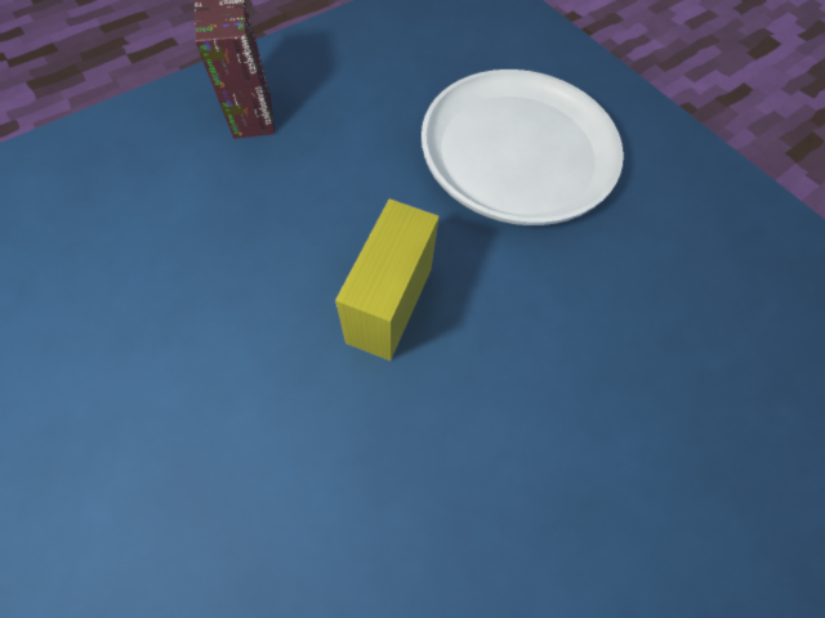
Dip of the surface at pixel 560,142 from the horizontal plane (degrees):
0
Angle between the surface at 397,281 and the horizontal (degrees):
0
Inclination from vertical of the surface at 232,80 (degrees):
0
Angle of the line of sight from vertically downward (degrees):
26
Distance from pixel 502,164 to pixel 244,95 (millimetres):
249
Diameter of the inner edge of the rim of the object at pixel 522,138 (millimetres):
186
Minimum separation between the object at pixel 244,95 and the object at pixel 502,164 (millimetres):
147
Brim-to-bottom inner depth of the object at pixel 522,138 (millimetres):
17
